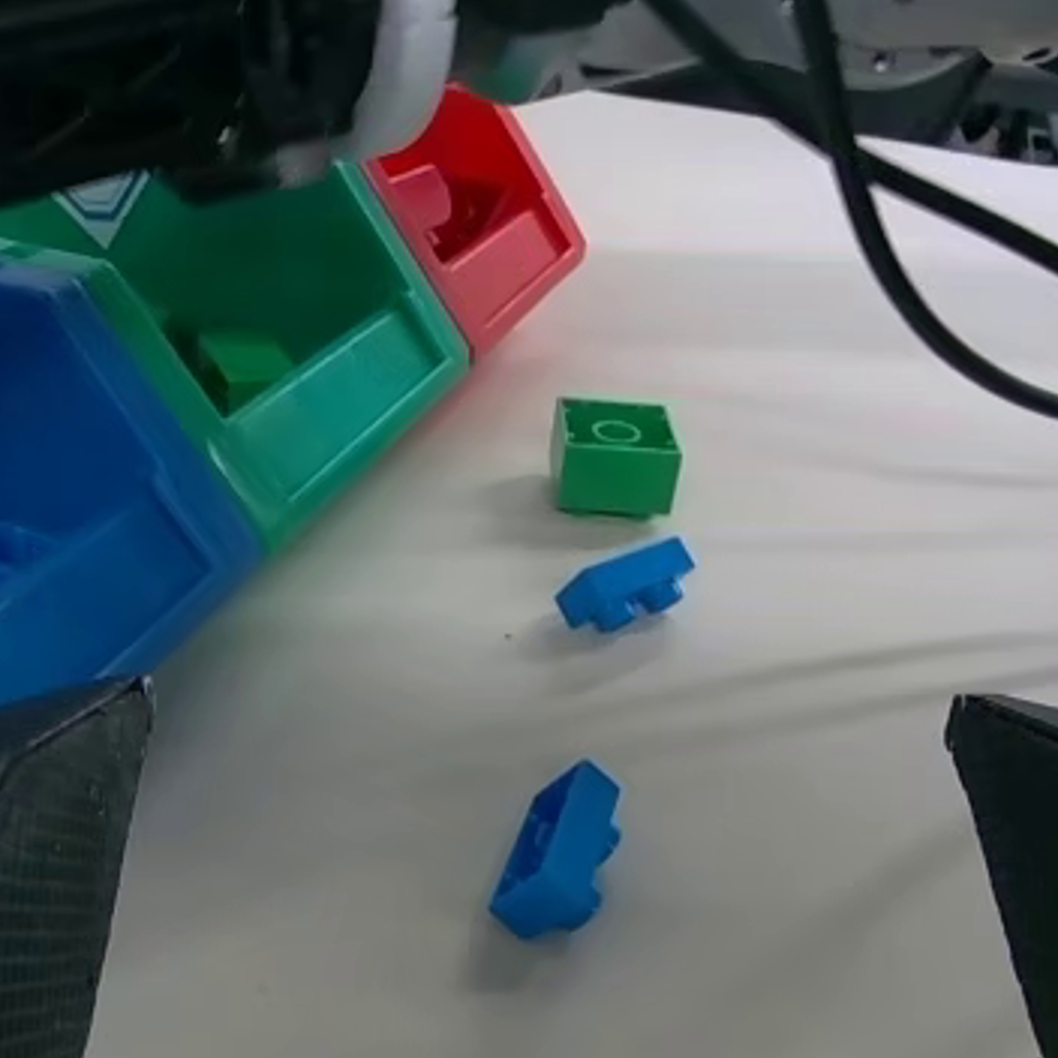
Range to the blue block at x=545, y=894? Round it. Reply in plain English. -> The camera sees the blue block at x=545, y=894 at a depth of 20 cm.
